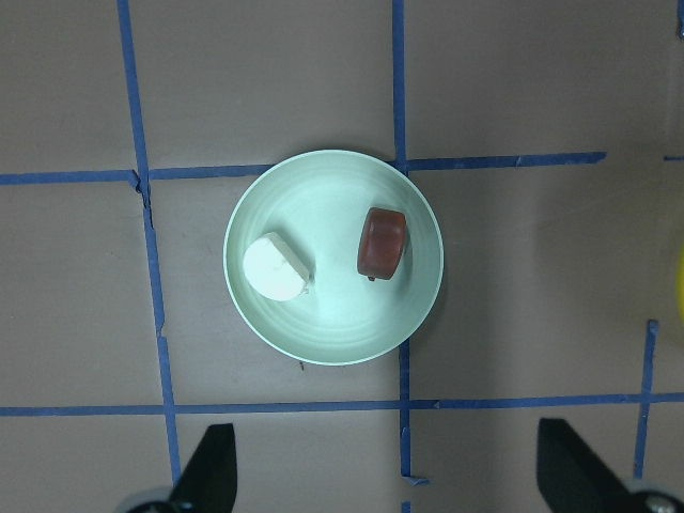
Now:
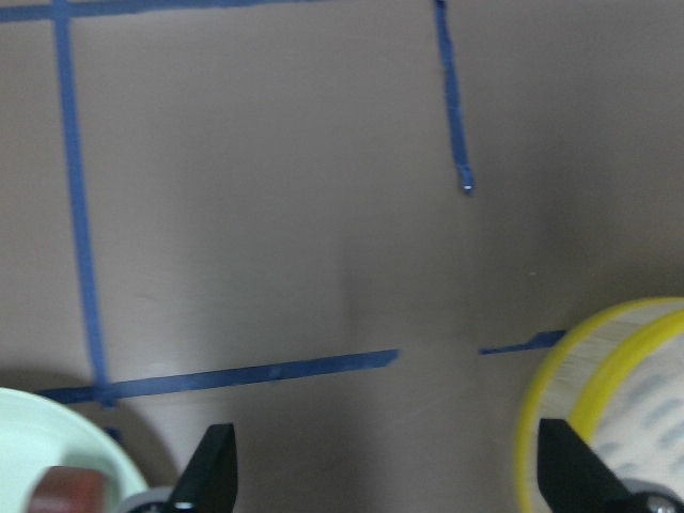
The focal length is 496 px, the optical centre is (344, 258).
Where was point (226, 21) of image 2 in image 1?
out of view
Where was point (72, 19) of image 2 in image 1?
out of view
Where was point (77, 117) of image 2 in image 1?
out of view
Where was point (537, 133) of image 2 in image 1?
out of view
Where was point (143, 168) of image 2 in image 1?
out of view
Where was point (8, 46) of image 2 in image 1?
out of view
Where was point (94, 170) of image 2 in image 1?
out of view
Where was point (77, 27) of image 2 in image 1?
out of view
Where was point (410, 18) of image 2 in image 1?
out of view
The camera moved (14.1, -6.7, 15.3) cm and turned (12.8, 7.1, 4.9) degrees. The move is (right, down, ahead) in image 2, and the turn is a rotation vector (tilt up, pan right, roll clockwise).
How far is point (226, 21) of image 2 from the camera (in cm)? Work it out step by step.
In image 1: out of view, so can't triangulate
Depth by eye ≈ 32.0 cm
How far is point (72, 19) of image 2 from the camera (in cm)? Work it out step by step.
In image 1: out of view, so can't triangulate
Depth by eye ≈ 31.6 cm
